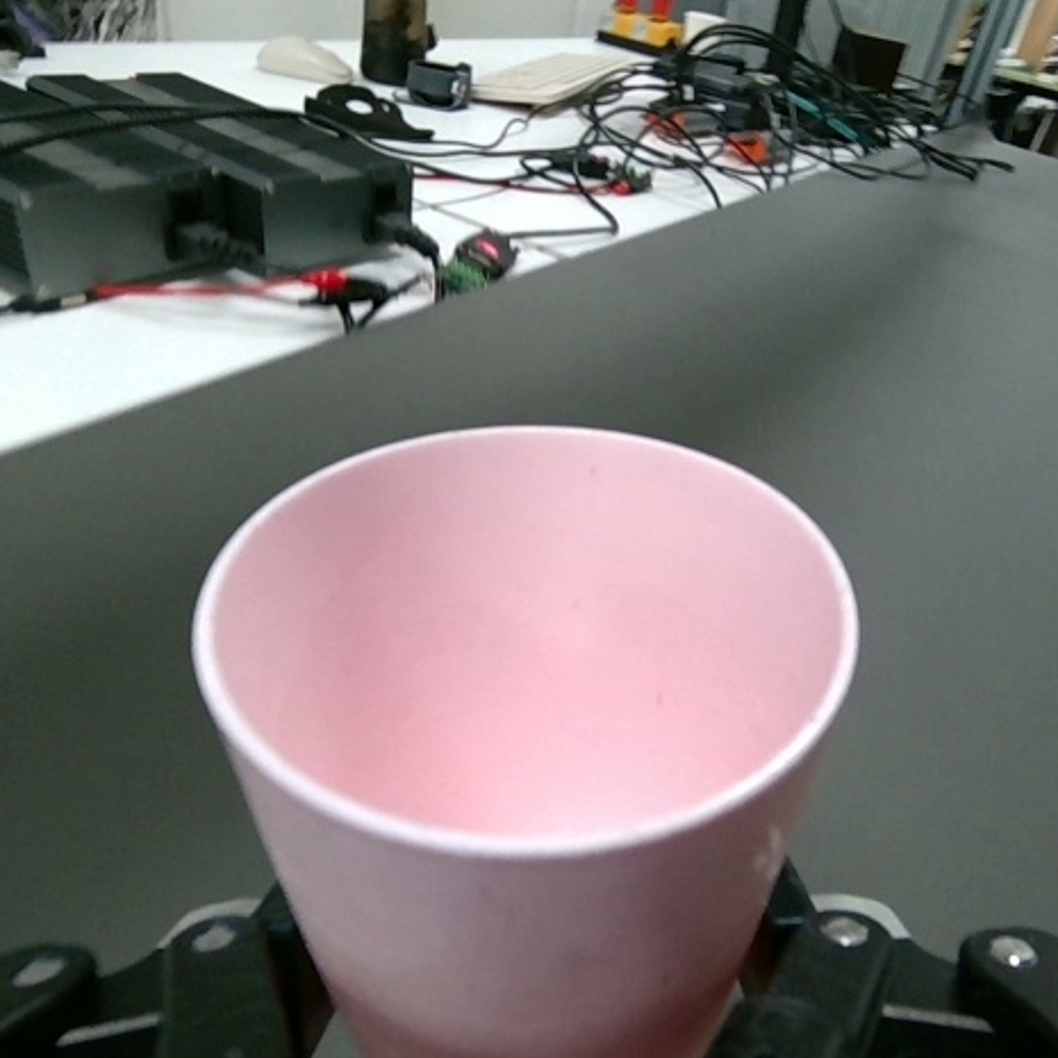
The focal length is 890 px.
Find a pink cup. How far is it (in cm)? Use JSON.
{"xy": [524, 674], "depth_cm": 13.9}
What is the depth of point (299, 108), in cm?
87.7
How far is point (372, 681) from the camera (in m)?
0.12
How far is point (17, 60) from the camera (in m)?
0.85
